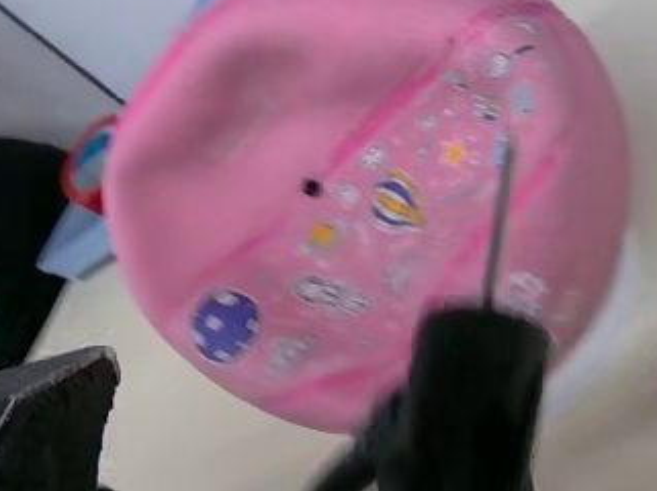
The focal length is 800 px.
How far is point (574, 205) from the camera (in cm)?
21.7
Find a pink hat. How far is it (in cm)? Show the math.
Location: (301, 183)
Edges: (122, 262), (611, 86)
Size in the image = √((611 - 122)² + (262 - 86)²) = 520 px
Physical size ≈ 16.9 cm
Distance from the camera = focal length · physical size / size in the image = 800 · 16.9 / 520 = 26.0 cm
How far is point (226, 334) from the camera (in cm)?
26.8
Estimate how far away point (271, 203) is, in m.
0.27
